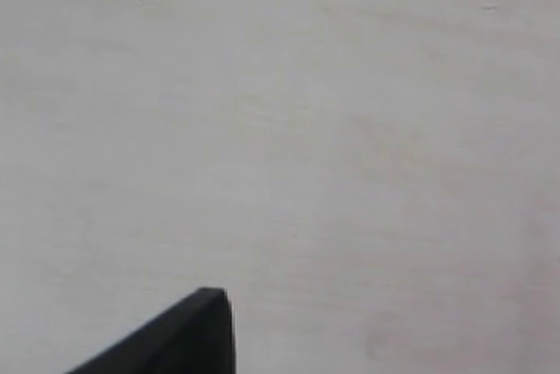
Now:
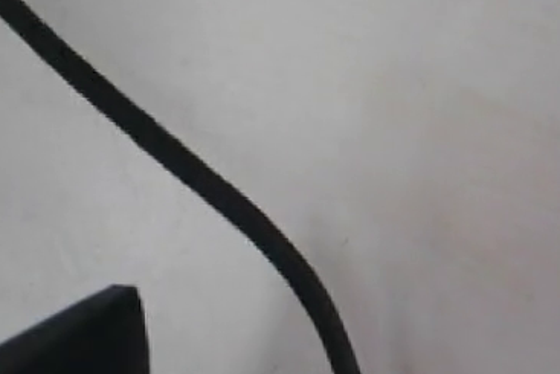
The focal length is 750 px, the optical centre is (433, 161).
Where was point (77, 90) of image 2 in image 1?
out of view
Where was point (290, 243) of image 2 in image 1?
out of view
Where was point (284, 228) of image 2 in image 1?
out of view
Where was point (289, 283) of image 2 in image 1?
out of view
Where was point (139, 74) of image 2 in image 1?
out of view
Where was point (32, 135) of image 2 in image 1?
out of view
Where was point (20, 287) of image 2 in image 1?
out of view
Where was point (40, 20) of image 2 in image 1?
out of view
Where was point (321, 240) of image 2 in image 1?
out of view
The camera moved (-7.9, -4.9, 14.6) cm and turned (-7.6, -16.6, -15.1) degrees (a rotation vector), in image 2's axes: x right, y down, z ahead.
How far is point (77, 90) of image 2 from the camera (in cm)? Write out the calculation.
Same point in image 1: out of view, so can't triangulate
Depth ≈ 21.5 cm
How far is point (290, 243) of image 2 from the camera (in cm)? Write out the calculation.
Same point in image 1: out of view, so can't triangulate
Depth ≈ 22.0 cm
